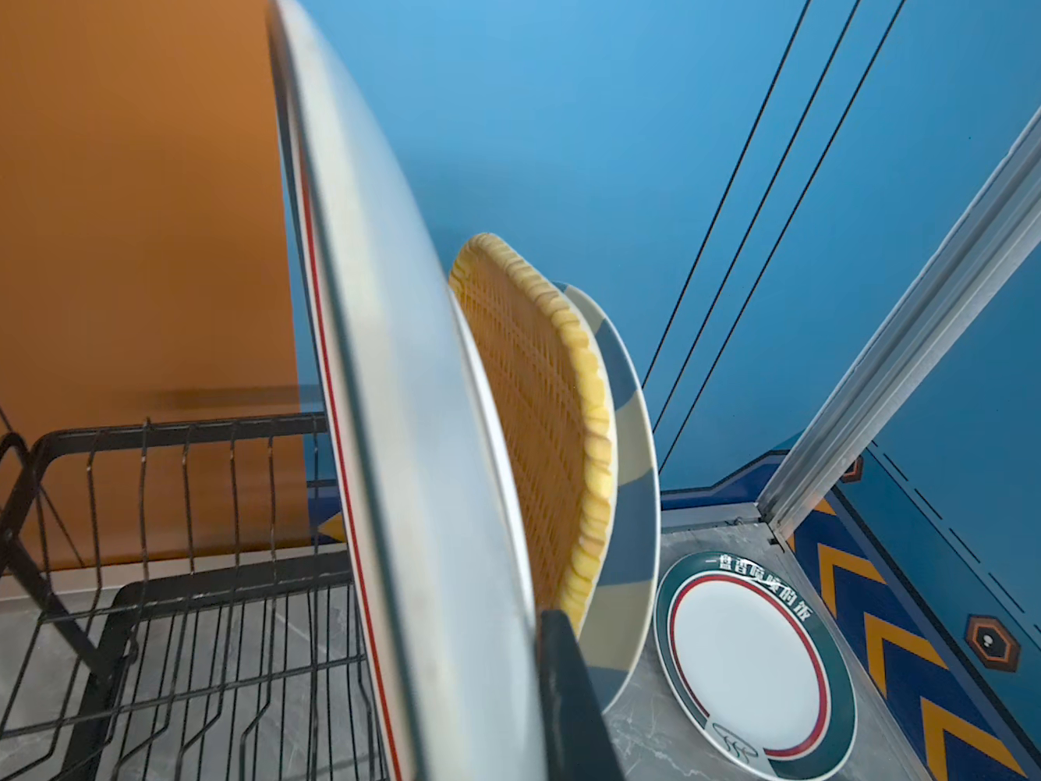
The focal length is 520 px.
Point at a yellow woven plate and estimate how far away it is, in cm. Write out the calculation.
Position in the image: (538, 348)
Edge pixels: (505, 244), (596, 581)
Span in pixels = √((596 − 505)² + (581 − 244)²) = 349 px
Real span ≈ 14.3 cm
Depth = focal length × real span / span in pixels = 520 × 14.3 / 349 = 21.3 cm
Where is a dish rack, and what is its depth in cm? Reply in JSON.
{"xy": [164, 738], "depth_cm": 40.1}
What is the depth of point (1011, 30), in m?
0.382
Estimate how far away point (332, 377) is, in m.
0.078
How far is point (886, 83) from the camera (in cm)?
38.5
